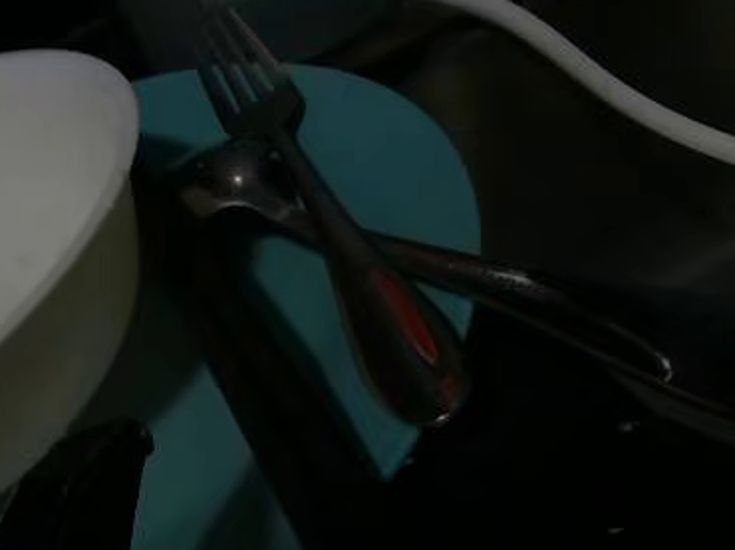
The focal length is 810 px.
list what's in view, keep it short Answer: fork, another metal utensil, teal plate-like disc, white bowl, white cord or tube, dark gripper parts
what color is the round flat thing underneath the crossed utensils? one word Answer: teal
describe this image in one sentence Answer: A dim close-up of a fork crossed over another metal utensil on a teal round surface, with a white bowl at the left and a white cord or tube at the upper right.
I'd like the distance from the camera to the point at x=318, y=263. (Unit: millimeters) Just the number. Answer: 184
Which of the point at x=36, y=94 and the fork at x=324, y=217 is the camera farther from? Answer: point at x=36, y=94
